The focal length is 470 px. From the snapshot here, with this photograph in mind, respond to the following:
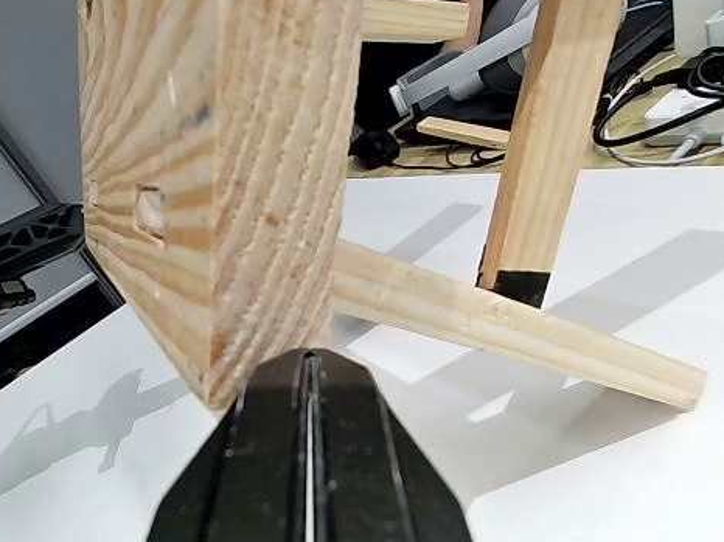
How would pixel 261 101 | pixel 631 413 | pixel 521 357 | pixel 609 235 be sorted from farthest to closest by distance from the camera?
pixel 609 235, pixel 631 413, pixel 521 357, pixel 261 101

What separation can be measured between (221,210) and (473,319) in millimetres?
91

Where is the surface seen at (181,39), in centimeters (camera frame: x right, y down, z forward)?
(-3.9, -4.9, 10.4)

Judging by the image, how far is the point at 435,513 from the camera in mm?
60

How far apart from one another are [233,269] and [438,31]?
0.233 m

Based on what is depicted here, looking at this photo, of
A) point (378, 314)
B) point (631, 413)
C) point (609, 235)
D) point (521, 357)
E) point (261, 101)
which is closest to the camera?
point (261, 101)

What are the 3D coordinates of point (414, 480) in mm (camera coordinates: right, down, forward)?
(7, 29, 64)

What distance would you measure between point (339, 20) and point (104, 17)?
0.103 metres

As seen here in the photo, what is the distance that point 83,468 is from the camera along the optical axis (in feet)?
1.117

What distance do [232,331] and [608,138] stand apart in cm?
48.9

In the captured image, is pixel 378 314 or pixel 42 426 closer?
pixel 378 314

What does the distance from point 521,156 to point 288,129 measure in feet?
0.374

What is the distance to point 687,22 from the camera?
51.4cm

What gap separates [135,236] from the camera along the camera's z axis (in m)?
0.141

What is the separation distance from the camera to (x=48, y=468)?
356 millimetres

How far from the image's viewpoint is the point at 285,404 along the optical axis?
7.6 centimetres

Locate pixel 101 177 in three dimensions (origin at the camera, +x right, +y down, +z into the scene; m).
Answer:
(-0.098, -0.035, 0.174)

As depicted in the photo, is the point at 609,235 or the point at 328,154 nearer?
the point at 328,154

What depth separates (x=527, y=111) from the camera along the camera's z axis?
0.616 feet

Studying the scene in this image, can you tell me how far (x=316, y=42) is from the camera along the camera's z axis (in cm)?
10.0

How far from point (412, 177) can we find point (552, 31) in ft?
1.343

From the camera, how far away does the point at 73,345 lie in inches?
21.94

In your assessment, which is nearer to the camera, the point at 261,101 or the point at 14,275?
the point at 261,101
